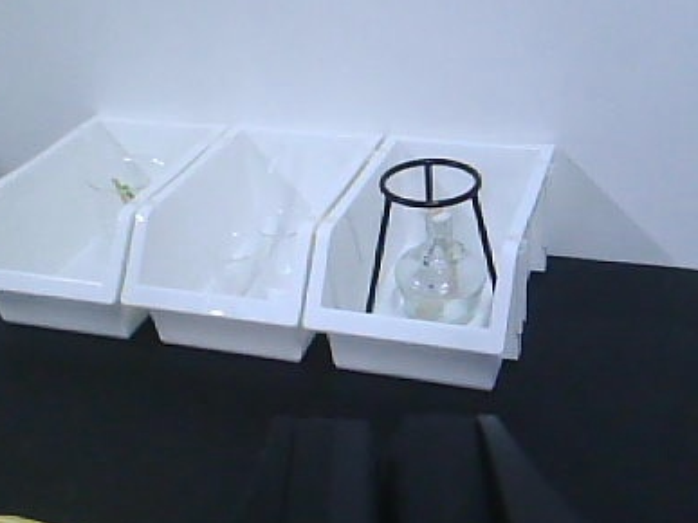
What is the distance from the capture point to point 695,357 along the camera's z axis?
0.691 metres

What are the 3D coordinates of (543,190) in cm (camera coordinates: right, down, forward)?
(16.5, -6.0, 74.4)

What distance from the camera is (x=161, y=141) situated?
905mm

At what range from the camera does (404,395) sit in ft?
2.235

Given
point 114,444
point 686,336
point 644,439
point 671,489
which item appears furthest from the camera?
point 686,336

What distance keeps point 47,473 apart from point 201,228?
0.850 feet

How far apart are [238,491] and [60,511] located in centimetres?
11.9

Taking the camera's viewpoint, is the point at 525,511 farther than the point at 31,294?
No

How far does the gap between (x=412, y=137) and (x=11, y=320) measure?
0.398 meters

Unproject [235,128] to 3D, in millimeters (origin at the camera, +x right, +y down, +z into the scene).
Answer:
(-110, -129, 870)

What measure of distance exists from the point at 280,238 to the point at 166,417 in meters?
0.255

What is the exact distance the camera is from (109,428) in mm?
679

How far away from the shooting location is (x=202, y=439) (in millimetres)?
659

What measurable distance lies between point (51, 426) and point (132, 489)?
0.350 feet

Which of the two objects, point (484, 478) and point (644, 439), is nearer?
point (484, 478)

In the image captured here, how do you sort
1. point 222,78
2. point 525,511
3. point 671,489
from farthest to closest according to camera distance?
1. point 222,78
2. point 671,489
3. point 525,511

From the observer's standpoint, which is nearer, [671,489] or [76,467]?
[671,489]

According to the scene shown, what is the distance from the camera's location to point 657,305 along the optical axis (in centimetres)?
75.5

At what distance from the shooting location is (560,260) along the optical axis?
83.0 cm

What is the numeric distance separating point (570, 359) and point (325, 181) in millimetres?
301

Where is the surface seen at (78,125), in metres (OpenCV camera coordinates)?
(-0.283, -0.143, 0.944)

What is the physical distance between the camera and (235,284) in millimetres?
831

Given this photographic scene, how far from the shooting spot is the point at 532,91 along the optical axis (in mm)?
764
